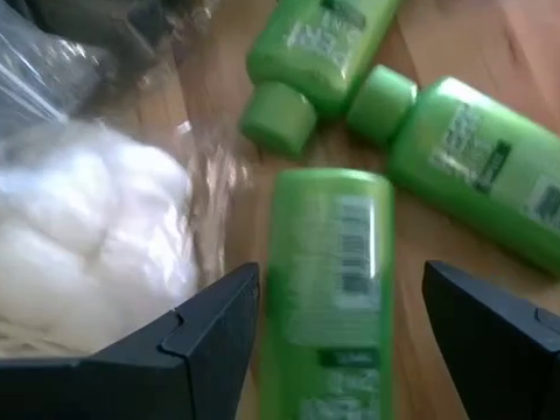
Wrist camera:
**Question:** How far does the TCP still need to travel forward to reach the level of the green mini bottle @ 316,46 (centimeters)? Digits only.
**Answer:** 2.9

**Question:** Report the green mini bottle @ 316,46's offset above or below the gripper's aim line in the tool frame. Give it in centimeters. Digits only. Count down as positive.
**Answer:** -6.2

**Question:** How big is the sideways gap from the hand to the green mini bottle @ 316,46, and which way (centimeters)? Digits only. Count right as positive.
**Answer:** -0.9

